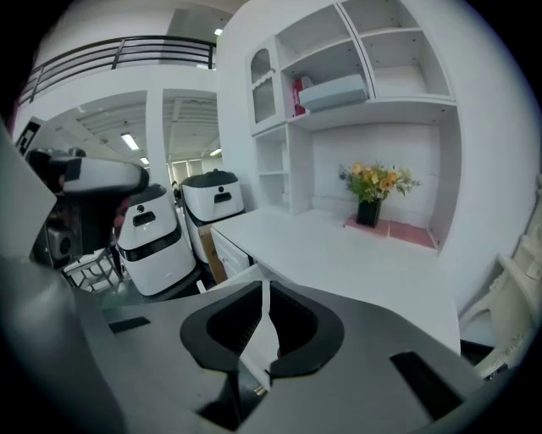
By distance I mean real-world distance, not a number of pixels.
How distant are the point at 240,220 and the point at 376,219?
683mm

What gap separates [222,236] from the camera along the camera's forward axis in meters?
0.60

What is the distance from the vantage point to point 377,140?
1.504ft

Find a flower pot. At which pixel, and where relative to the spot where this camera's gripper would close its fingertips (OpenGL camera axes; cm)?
[370,208], offset (42.6, 9.2, -34.7)

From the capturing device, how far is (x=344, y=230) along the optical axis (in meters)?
0.50

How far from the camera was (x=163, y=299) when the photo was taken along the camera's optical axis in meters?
0.73

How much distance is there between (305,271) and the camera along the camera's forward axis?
32.8 cm

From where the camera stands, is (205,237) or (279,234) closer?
(279,234)

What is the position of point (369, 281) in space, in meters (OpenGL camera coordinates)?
(0.249, -0.161, -0.253)

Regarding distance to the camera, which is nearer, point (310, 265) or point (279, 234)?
point (310, 265)

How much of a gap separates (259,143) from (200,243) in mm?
969

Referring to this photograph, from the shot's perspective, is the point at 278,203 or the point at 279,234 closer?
the point at 279,234

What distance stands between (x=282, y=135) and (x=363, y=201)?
597 mm

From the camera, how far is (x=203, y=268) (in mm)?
1147

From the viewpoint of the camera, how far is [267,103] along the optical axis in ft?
1.94

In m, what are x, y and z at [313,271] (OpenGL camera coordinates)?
(0.119, -0.148, -0.323)

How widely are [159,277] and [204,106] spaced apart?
2.65m

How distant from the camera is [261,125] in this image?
65.4cm
